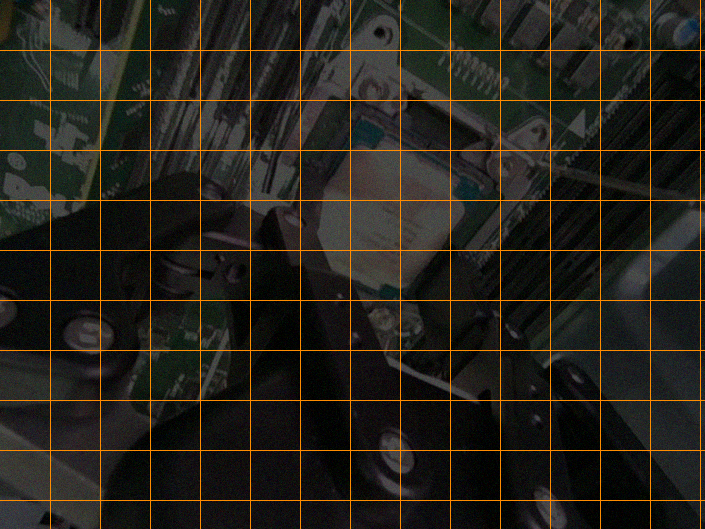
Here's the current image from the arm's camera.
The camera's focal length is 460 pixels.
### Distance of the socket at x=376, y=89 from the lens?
13 cm

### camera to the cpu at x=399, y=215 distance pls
15 cm

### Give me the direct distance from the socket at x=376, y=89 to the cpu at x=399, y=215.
4 cm

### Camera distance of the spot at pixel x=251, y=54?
13 cm

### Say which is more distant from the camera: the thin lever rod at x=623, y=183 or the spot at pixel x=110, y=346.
the thin lever rod at x=623, y=183

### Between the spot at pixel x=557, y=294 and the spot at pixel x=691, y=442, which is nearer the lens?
the spot at pixel x=691, y=442

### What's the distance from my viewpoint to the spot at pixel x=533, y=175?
14 cm

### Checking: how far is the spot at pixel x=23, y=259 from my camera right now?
6 cm

